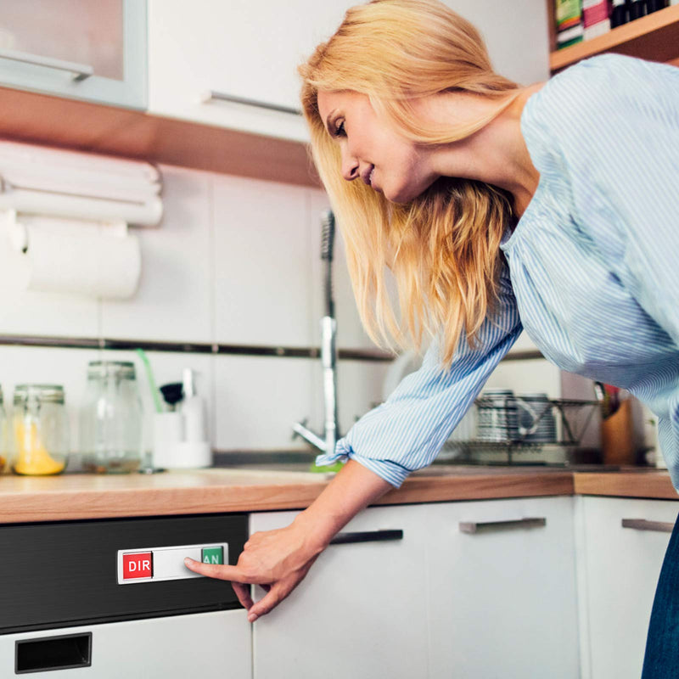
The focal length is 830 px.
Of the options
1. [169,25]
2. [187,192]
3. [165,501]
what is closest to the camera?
[165,501]

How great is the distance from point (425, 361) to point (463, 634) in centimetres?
42

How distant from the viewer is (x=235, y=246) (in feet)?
5.82

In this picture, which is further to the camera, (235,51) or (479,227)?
(235,51)

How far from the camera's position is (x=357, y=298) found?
118 centimetres

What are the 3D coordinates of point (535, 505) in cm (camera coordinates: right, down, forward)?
(32, 27, 136)

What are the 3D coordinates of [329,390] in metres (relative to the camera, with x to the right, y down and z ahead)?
(-0.02, 0.10, 1.64)

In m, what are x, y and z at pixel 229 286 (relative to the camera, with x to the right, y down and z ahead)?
(-0.23, -0.11, 1.75)

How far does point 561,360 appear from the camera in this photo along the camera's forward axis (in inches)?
37.2

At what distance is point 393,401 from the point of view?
3.90ft

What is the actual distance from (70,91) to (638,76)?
0.89m

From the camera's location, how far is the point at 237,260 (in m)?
1.77

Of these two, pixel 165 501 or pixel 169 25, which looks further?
pixel 169 25

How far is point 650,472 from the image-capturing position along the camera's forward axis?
54.0 inches

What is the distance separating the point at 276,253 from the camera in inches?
71.9

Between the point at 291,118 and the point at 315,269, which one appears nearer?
the point at 291,118

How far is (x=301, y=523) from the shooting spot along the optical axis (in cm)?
107

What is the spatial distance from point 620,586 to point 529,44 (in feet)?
3.81

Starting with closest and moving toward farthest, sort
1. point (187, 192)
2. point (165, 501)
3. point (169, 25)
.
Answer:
point (165, 501) < point (169, 25) < point (187, 192)

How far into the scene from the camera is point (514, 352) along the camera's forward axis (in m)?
1.94

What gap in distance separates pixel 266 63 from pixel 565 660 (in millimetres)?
1148

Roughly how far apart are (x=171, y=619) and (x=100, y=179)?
0.86 metres

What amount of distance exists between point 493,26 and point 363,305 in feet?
2.98
